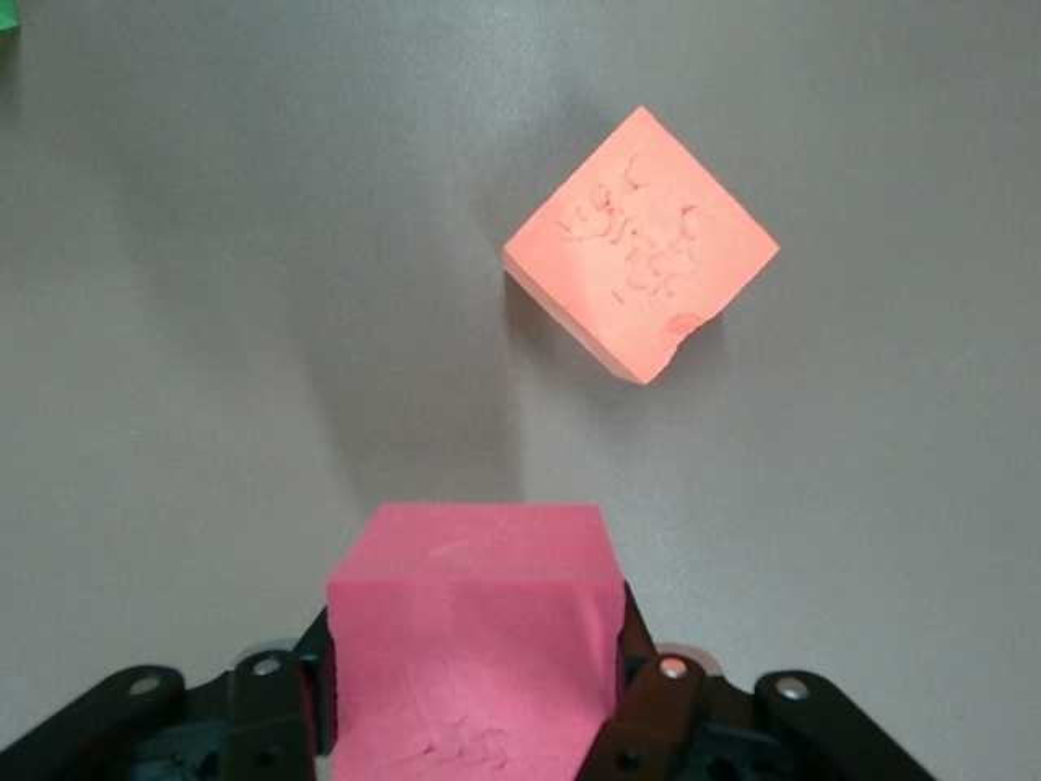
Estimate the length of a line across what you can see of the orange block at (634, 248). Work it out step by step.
True span ~ 6.1 cm
Edges: (566, 180), (708, 322)
Span in pixels = sqrt((708 - 566)**2 + (322 - 180)**2) = 201 px
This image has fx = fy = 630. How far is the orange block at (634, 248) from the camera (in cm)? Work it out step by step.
Depth = focal length * true span / span in pixels = 630 * 6.1 / 201 = 19.1 cm
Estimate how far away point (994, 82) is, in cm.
24.7
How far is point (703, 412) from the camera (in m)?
0.257
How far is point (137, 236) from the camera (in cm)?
24.2
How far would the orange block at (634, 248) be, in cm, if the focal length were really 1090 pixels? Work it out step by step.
Depth = focal length * true span / span in pixels = 1090 * 6.1 / 201 = 33.1 cm
